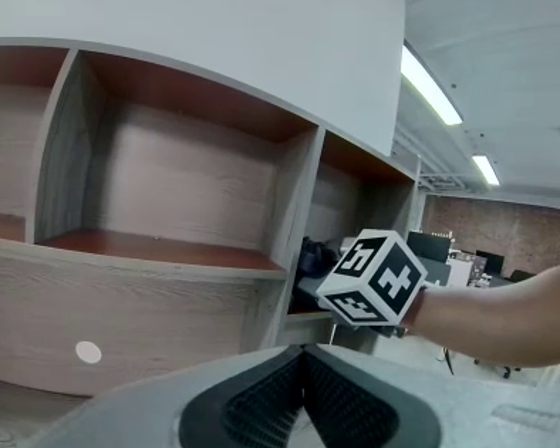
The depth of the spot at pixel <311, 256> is 297 millimeters.
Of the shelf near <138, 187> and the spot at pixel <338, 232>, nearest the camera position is the shelf near <138, 187>.
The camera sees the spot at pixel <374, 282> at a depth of 167 millimeters.
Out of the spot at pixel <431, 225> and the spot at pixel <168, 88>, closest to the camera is the spot at pixel <168, 88>.
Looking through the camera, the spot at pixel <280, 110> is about 260 millimeters away.
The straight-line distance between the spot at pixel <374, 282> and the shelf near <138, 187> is 353 millimeters.
